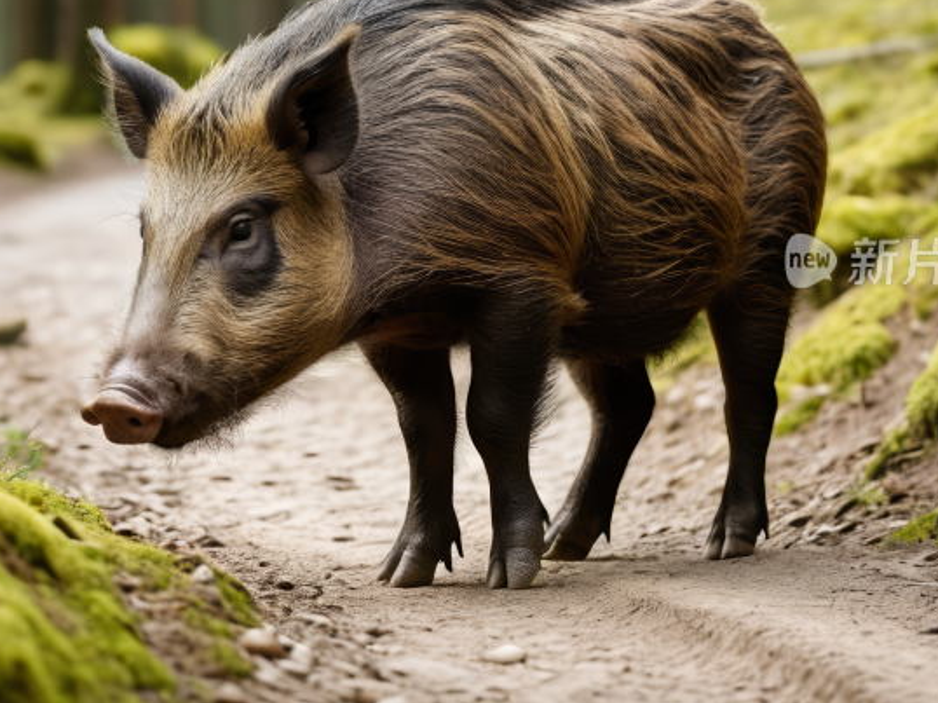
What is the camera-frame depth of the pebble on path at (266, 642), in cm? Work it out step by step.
Edges: (239, 636), (288, 649)
Actual size parallel to the image plane ~ 12.8 cm
Size in the image = sqrt((288 - 239)**2 + (649 - 636)**2) = 51 px
Focal length ~ 1300 px
Depth = focal length * actual size / size in the image = 1300 * 12.8 / 51 = 326.3 cm
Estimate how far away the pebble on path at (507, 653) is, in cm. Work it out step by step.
Edges: (482, 656), (525, 651)
Actual size parallel to the image plane ~ 11.9 cm
Size in the image = sqrt((525 - 482)**2 + (656 - 651)**2) = 43 px
Depth = focal length * actual size / size in the image = 1300 * 11.9 / 43 = 359.8 cm
